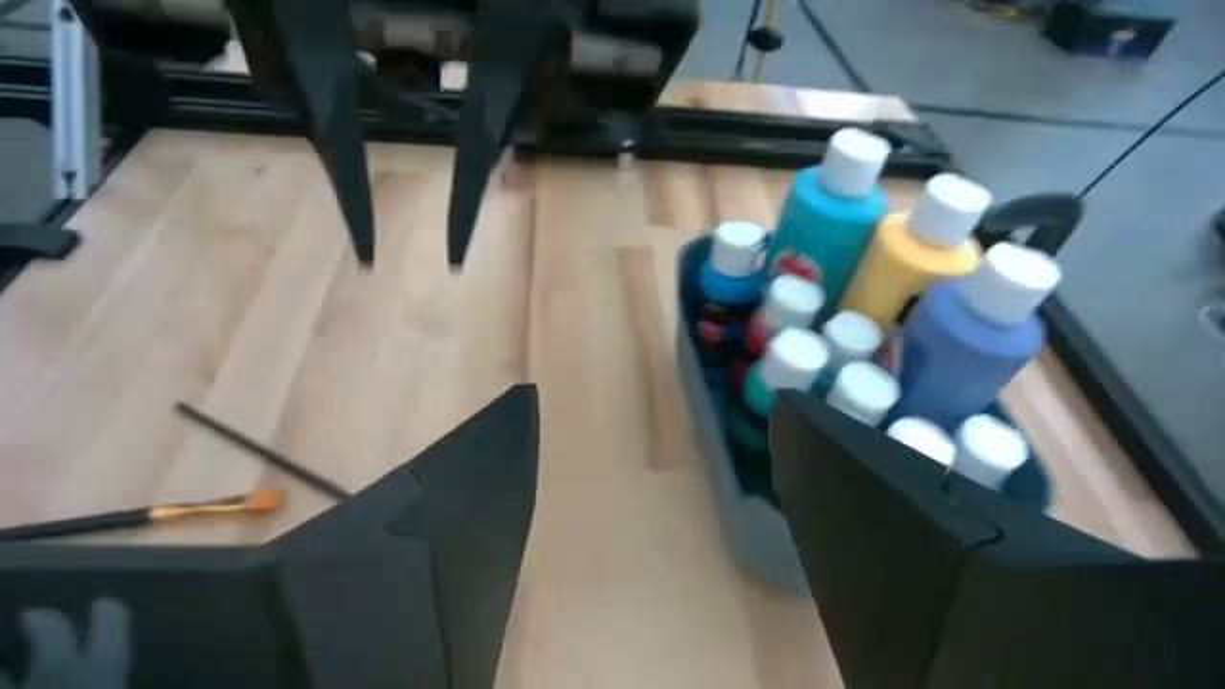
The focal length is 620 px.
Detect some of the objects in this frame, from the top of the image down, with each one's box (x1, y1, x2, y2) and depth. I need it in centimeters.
1. blue paint bottle: [768, 128, 890, 308]; 30.5 cm
2. yellow paint bottle: [840, 174, 991, 333]; 28.7 cm
3. blue paint bottle: [695, 222, 766, 375]; 35.2 cm
4. blue paint bottle: [896, 243, 1060, 429]; 25.4 cm
5. red paint bottle: [735, 276, 825, 385]; 31.1 cm
6. teal paint bottle: [727, 327, 829, 461]; 28.5 cm
7. paintbrush: [0, 490, 285, 542]; 31.3 cm

